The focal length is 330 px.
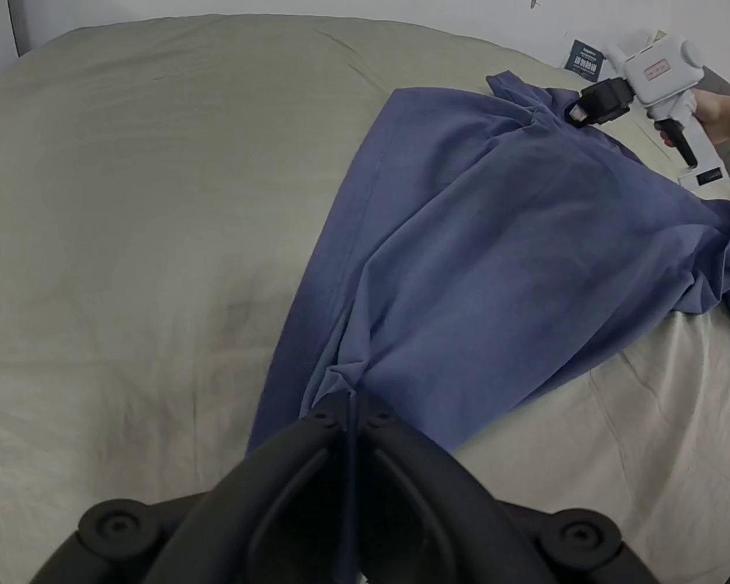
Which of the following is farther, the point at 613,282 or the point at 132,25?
the point at 132,25

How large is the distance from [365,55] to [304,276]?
1.349ft

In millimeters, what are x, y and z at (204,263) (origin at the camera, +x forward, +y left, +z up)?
(158, 83, 14)

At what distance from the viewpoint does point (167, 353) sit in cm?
12.9

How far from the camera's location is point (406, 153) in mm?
225

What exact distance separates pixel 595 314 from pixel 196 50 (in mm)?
541

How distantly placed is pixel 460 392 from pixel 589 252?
0.443 feet

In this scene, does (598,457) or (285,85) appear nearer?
(598,457)

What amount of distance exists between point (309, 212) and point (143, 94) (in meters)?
0.257

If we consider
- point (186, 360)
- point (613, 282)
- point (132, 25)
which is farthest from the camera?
point (132, 25)

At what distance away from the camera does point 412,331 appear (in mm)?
146

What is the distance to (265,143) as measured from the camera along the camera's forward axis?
0.223 metres

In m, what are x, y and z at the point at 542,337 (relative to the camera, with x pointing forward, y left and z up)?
(0.153, -0.091, -0.025)

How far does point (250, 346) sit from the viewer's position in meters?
0.140

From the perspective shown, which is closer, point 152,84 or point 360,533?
point 360,533

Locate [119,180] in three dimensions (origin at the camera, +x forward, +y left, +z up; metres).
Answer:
(0.179, 0.172, 0.074)

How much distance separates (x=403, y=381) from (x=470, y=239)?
93 mm

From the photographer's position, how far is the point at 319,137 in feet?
0.780

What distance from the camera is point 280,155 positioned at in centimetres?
21.7

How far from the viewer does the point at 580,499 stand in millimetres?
118

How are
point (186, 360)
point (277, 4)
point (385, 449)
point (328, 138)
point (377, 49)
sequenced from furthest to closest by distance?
point (277, 4) > point (377, 49) > point (328, 138) > point (186, 360) > point (385, 449)

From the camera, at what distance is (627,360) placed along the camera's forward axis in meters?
0.170

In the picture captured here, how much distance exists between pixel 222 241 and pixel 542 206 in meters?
0.208
